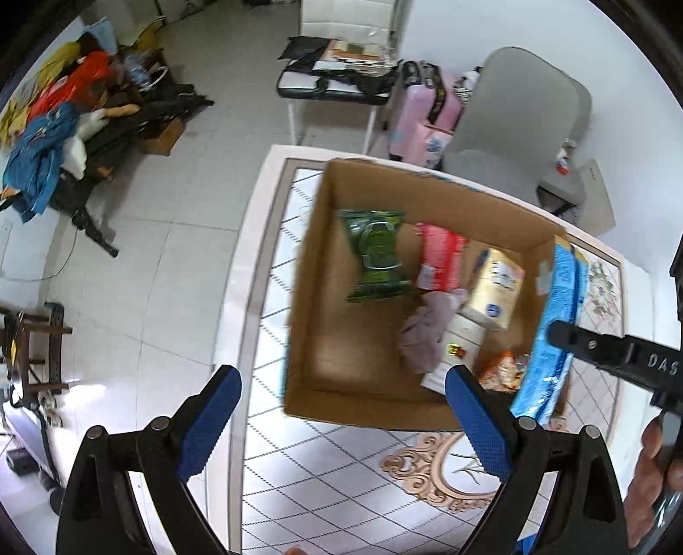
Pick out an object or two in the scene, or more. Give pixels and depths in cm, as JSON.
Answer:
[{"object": "counter", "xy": [339, 473], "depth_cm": 28.3}]

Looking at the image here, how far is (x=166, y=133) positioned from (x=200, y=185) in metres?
0.463

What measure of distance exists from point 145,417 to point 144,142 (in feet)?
4.914

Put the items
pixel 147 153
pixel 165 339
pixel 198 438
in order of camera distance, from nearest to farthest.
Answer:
pixel 198 438
pixel 165 339
pixel 147 153

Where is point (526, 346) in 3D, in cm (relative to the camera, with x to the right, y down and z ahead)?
(27.7, 10.0, 31.8)

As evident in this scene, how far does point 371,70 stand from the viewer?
79.2cm

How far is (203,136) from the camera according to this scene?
3.973 ft

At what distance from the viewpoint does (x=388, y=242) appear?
298 mm

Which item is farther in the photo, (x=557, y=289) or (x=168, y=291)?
(x=168, y=291)

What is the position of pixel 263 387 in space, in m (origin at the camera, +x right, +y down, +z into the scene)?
(-0.100, 0.139, 0.306)

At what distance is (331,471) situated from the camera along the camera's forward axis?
0.929ft

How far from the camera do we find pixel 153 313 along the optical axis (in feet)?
3.239

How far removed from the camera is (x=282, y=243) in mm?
350

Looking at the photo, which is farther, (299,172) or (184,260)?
(184,260)

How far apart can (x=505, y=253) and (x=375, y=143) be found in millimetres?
1092

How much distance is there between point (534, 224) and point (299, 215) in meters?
0.326

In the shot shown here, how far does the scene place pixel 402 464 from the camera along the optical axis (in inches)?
11.39

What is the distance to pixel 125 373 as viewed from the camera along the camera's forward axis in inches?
35.71
